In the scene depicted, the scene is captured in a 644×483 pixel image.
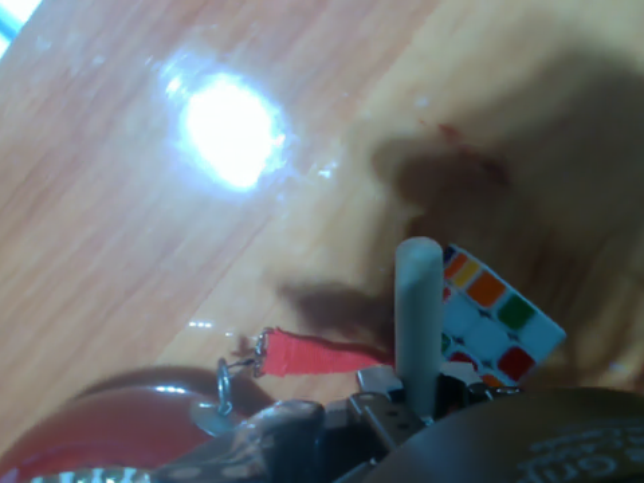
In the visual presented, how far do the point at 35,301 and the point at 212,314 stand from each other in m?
0.100

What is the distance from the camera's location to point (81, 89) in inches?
12.84

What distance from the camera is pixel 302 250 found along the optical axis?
1.130 feet

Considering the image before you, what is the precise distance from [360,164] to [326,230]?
4.1 centimetres

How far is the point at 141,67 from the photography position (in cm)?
32.6

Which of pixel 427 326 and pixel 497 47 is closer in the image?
pixel 427 326

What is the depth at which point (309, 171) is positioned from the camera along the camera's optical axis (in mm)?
338

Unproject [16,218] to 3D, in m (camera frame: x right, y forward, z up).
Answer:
(-0.169, 0.334, 0.013)

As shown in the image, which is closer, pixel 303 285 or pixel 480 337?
pixel 480 337

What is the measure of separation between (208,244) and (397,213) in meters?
0.108

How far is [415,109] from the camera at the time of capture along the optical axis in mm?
336

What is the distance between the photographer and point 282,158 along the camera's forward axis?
337 millimetres

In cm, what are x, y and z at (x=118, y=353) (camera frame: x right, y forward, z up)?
(-11.7, 34.8, -6.5)

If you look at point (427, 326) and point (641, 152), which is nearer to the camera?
point (427, 326)

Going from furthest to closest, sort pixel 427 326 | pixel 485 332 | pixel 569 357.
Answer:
pixel 569 357 → pixel 485 332 → pixel 427 326

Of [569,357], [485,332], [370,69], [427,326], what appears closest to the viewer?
[427,326]

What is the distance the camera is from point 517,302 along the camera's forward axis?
0.293 metres

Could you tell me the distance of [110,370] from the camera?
34.9 centimetres

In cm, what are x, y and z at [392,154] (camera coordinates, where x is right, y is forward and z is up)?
(3.9, 33.9, 4.8)

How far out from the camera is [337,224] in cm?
34.3

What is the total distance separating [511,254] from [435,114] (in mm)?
91

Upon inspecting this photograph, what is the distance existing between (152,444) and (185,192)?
13.7 centimetres

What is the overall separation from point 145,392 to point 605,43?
1.010 ft
